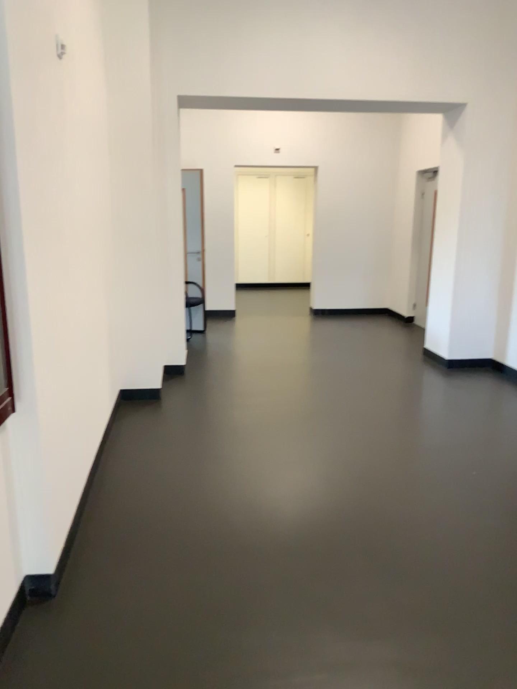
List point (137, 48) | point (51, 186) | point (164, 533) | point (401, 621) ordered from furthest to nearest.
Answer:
point (137, 48) > point (164, 533) > point (51, 186) > point (401, 621)

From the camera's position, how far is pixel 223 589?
2.29 metres

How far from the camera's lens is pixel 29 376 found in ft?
6.76

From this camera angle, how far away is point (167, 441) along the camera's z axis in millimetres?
3738

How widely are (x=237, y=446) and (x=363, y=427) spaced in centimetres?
94

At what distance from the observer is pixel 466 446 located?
371 centimetres

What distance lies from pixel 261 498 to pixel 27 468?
4.24 ft

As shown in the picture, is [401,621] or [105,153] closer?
[401,621]

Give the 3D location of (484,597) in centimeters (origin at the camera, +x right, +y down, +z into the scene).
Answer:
(89, 100, 225)

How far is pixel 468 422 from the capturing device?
4.13 m

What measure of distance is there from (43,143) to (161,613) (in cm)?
187

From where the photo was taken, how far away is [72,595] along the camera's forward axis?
7.37 feet

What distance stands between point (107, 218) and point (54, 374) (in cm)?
206

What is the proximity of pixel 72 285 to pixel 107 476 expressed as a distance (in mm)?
1115

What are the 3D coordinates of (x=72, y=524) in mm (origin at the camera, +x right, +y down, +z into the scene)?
(-868, 848, 2656)

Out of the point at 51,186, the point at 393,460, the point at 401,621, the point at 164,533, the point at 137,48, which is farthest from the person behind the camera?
the point at 137,48

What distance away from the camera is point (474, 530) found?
272cm

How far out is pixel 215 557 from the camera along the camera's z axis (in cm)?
250

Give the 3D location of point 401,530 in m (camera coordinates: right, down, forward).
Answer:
(0.67, 0.89, 2.72)

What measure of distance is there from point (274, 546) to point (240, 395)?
217cm

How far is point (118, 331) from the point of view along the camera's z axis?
14.1ft

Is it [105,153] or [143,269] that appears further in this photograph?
[143,269]
